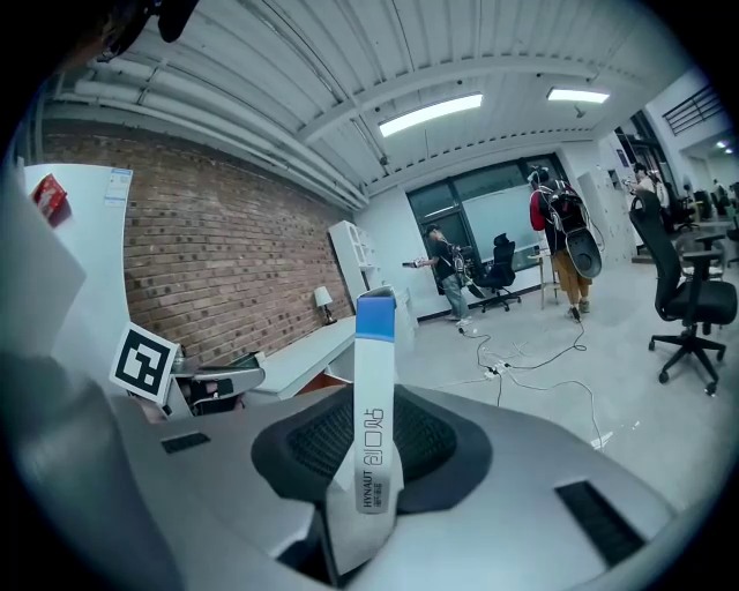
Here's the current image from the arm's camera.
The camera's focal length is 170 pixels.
1. Can you see the white box? (Y/N)
Y
2. The spot at pixel (445, 336) is less than 5 meters from camera, true? (Y/N)
Y
3. Which one's nearer, the spot at pixel (353, 196) or the spot at pixel (363, 208)?
The spot at pixel (353, 196)
